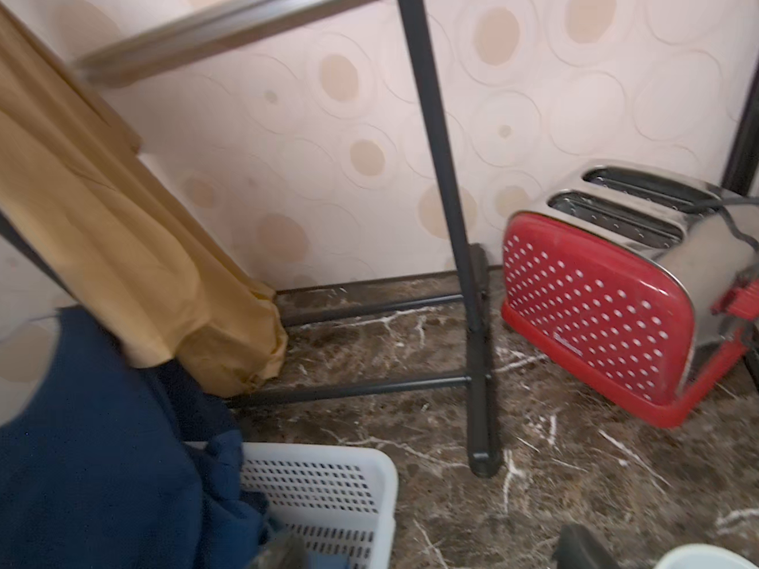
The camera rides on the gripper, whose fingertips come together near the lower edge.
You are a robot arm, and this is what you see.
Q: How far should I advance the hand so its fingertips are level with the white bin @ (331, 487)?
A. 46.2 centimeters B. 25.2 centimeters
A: B
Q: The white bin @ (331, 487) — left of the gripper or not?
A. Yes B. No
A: A
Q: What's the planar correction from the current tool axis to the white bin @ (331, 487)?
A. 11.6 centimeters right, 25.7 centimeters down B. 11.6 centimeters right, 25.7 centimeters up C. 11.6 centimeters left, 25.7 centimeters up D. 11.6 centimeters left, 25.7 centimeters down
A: D
